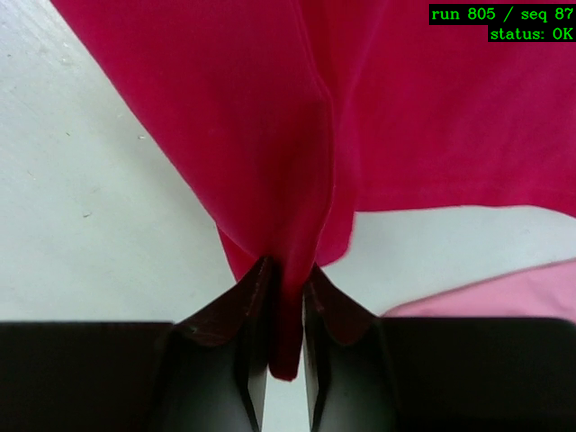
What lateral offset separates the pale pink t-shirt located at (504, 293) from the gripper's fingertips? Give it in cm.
right: 17.4
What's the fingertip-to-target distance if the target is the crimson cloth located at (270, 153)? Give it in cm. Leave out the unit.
5.0
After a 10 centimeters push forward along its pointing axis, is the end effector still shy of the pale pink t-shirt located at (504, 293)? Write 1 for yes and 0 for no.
0
